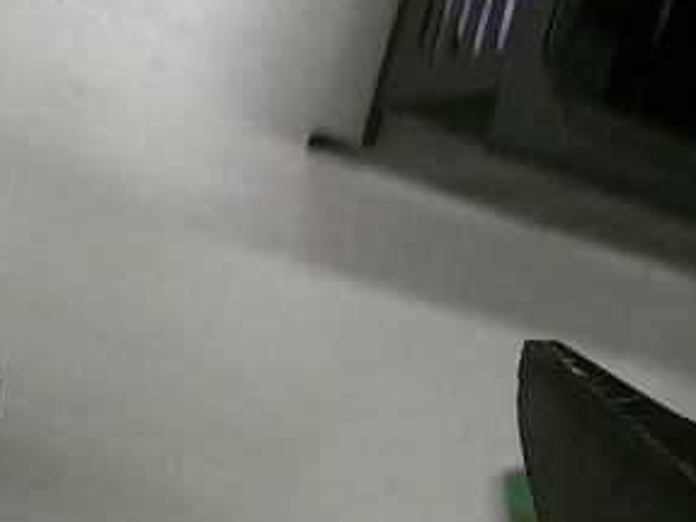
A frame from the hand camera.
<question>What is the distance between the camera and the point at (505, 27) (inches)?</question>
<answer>roughly 8.8 in</answer>
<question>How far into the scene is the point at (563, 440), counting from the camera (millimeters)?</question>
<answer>roughly 127 mm</answer>
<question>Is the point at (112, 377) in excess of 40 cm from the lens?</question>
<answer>no</answer>
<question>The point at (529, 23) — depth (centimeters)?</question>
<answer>roughly 19.5 cm</answer>
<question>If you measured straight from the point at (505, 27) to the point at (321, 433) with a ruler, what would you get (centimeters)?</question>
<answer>roughly 16.1 cm</answer>
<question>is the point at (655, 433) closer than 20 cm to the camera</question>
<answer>yes</answer>
